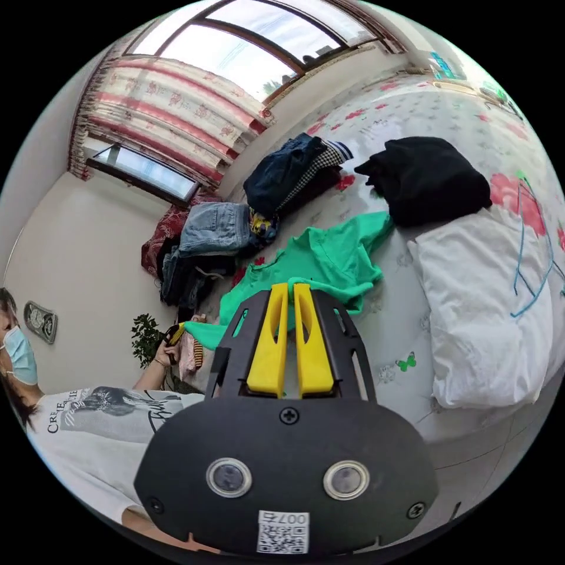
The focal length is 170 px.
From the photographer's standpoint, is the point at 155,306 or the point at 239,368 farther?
the point at 155,306

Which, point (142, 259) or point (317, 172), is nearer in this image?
point (317, 172)

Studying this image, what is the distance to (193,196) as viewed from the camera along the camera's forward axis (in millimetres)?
1645

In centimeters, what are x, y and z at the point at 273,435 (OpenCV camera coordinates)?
(-0.2, 4.6, 3.9)

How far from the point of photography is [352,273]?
1.176 feet

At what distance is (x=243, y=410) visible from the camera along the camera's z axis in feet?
0.151

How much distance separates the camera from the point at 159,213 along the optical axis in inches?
68.41

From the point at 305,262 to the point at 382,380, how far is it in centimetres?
36.8

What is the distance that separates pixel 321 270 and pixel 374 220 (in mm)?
187

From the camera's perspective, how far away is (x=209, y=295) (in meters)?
1.091

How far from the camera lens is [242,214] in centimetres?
75.6

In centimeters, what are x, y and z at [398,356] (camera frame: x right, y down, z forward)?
(21.9, 12.9, 24.9)

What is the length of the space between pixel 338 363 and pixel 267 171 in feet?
2.289

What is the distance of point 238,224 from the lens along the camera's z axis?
2.446 feet

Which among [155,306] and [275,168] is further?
[155,306]

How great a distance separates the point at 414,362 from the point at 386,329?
0.284ft

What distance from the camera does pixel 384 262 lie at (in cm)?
33.1

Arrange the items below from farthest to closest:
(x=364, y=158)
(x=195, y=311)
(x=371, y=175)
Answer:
1. (x=195, y=311)
2. (x=364, y=158)
3. (x=371, y=175)

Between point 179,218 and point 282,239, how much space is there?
1475mm

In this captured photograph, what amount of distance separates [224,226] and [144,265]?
143.0cm

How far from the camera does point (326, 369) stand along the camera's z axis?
6.4 centimetres

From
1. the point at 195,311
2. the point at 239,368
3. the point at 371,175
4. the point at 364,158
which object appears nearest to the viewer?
the point at 239,368

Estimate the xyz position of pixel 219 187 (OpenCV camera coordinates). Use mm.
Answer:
(-725, -1175, 1666)
